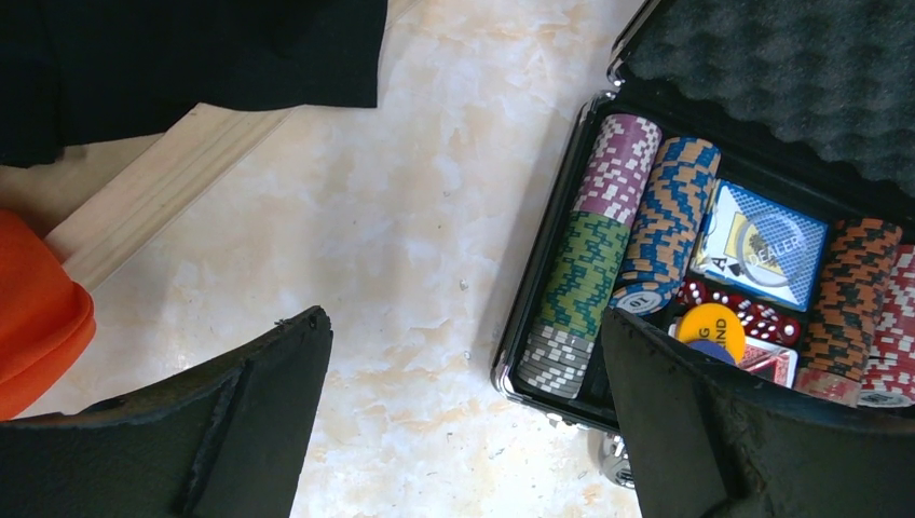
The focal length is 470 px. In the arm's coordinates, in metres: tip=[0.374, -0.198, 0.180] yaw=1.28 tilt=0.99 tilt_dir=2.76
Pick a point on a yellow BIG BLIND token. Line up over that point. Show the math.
Yellow BIG BLIND token: at (710, 323)
Spot straight below the gripper: (431, 315)
Error right in the image ≈ 0.181 m
Error up in the image ≈ -0.003 m
Image right, in the arm's axes = (cos(yaw), sin(yaw)) = (cos(1.28), sin(1.28)) = (0.287, 0.958)
Image up, in the arm's axes = (-sin(yaw), cos(yaw)) = (-0.958, 0.287)
Move = error right * image right + error up * image up = 0.181 * (0.287, 0.958) + (-0.003) * (-0.958, 0.287) = (0.055, 0.173) m
Target = tip + move = (0.374, -0.198) + (0.055, 0.173) = (0.429, -0.025) m
Length of the move = sqrt(0.055^2 + 0.173^2) = 0.182 m
Lined up before the move (within 0.02 m)? 0.182 >= 0.02, so no
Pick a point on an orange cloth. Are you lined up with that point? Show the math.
Orange cloth: at (45, 302)
Spot straight below the gripper: (431, 315)
Error right in the image ≈ -0.173 m
Error up in the image ≈ 0.006 m
Image right, in the arm's axes = (cos(yaw), sin(yaw)) = (cos(1.28), sin(1.28)) = (0.287, 0.958)
Image up, in the arm's axes = (-sin(yaw), cos(yaw)) = (-0.958, 0.287)
Move = error right * image right + error up * image up = -0.173 * (0.287, 0.958) + 0.006 * (-0.958, 0.287) = (-0.055, -0.164) m
Target = tip + move = (0.374, -0.198) + (-0.055, -0.164) = (0.319, -0.362) m
Length of the move = sqrt((-0.055)^2 + (-0.164)^2) = 0.173 m
Lined up (within 0.02 m)? 0.173 >= 0.02, so no
